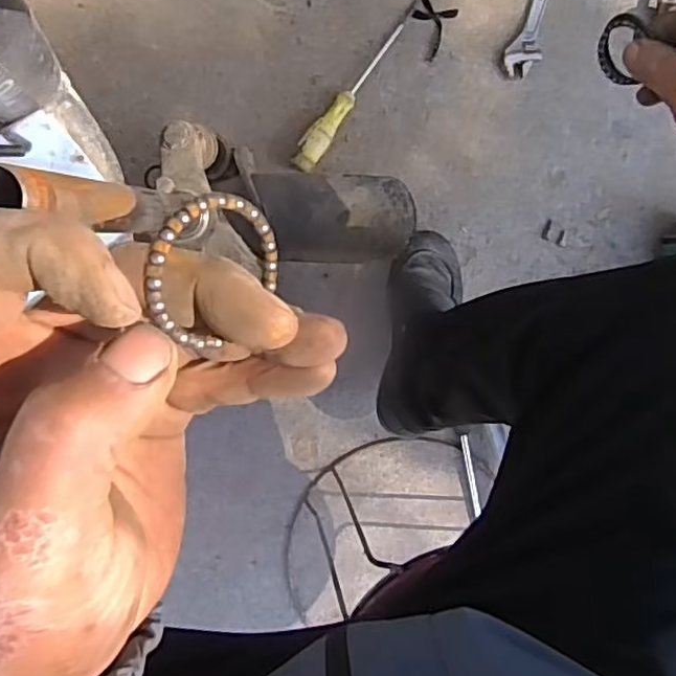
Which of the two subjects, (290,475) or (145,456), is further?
(290,475)

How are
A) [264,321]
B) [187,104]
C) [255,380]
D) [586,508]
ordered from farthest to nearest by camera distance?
1. [187,104]
2. [586,508]
3. [255,380]
4. [264,321]

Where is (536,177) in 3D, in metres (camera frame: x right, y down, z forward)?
(0.261, -0.212, 0.851)

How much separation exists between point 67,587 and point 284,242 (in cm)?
49.1

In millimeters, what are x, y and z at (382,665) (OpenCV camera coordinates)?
(21, 153, 310)

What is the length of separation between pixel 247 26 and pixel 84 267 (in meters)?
0.73

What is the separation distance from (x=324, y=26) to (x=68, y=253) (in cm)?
74.2

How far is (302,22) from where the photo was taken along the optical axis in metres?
0.78

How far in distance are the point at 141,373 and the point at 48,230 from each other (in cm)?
3.8

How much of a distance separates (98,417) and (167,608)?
30.58 inches

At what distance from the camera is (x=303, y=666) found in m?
0.35

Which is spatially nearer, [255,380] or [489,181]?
[255,380]

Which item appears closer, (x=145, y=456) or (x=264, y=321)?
(x=264, y=321)

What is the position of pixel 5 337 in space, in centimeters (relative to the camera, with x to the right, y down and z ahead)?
(-8.0, 0.0, 15.6)

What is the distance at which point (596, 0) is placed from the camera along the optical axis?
32.68 inches

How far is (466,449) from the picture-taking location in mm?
856

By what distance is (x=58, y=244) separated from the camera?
0.463 ft

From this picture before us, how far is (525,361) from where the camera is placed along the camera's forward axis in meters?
0.49

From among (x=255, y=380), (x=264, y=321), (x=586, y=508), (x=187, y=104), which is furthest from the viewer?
(x=187, y=104)

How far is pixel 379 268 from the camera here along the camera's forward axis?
0.82 metres

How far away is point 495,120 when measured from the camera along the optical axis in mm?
835

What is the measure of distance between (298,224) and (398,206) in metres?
0.10

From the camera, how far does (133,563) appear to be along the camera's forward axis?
155 mm
